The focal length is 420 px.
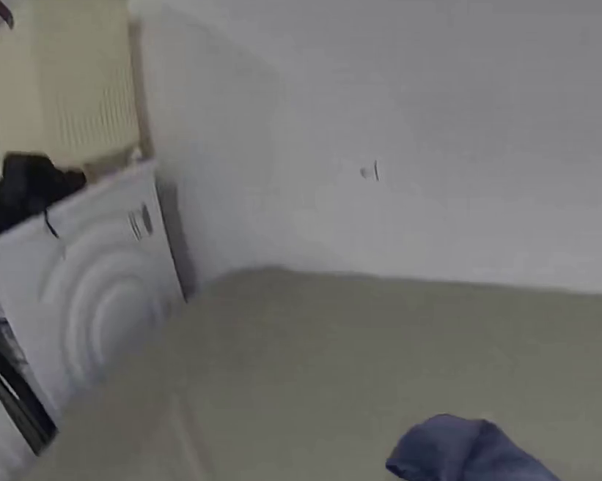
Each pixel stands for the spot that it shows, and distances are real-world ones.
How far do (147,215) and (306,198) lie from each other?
17.93 inches

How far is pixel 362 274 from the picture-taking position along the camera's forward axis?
1.16 meters

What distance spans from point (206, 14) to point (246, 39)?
0.538 feet

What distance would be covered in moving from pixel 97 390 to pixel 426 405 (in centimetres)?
66.7

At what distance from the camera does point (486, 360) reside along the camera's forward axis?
27.18 inches

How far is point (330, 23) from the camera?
98.5 cm

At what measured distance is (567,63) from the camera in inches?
30.69

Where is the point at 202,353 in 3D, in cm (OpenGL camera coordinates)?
(-21.8, -22.8, -86.2)

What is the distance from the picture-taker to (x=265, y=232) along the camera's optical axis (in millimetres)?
1280

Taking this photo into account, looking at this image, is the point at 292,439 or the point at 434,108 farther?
the point at 434,108

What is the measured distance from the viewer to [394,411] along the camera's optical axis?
2.014 ft

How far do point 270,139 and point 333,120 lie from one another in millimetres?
194

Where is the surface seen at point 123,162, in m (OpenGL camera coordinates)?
(-0.526, 0.237, -1.177)

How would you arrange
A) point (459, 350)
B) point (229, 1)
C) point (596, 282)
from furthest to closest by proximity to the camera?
point (229, 1) > point (596, 282) > point (459, 350)

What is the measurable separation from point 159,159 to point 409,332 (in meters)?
0.99

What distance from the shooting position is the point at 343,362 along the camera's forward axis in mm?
762

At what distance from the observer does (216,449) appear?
1.972ft

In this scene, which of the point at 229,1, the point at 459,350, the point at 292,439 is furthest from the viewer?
the point at 229,1

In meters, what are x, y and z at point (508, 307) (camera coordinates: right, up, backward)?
(0.468, -0.148, -0.852)

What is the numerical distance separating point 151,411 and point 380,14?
98.2 cm

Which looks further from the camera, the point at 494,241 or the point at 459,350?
the point at 494,241

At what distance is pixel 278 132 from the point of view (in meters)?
1.15
